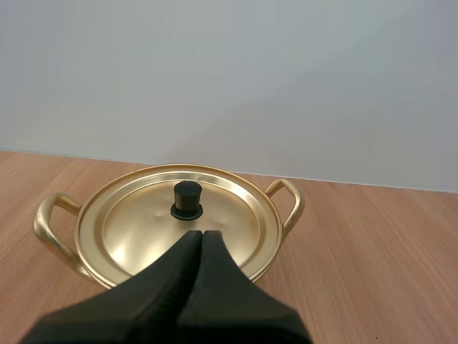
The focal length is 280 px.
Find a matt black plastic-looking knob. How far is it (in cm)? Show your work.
Position in the image: (187, 200)
Edges: (186, 180), (186, 220)
Size in pixels = 220 - 180 = 40 px
Actual size ~ 3.2 cm
Distance from the camera = focal length * actual size / size in pixels = 280 * 3.2 / 40 = 22.4 cm
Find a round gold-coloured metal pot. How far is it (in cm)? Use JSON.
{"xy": [44, 223], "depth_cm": 18.5}
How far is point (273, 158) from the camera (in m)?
0.439
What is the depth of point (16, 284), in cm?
24.2
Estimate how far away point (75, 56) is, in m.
0.358
